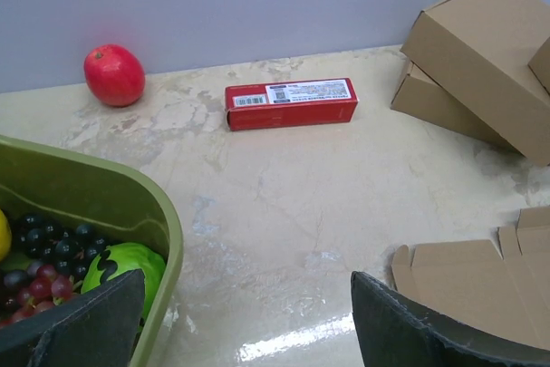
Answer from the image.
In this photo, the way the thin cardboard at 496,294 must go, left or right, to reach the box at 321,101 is left.
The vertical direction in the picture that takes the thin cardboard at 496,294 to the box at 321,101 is up.
